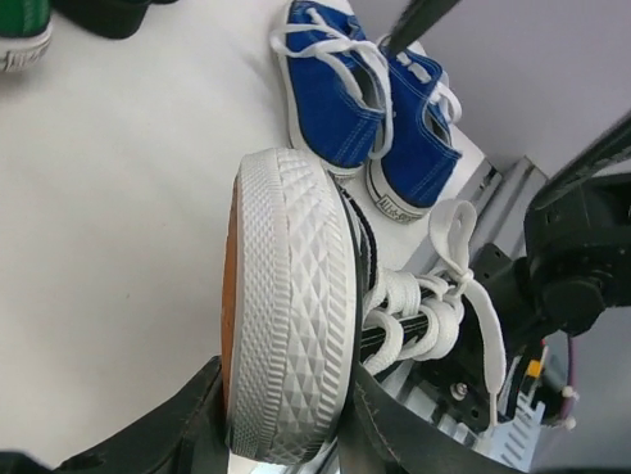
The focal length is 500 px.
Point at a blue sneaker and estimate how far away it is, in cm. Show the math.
Location: (334, 71)
Edges: (286, 93), (388, 72)
Apparent size = √((388 - 286)² + (93 - 72)²) = 104 px
Real size ≈ 8.7 cm
Distance = focal length · real size / apparent size = 500 · 8.7 / 104 = 41.8 cm
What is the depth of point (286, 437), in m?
0.109
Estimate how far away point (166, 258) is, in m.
0.323
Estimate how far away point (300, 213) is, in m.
0.105
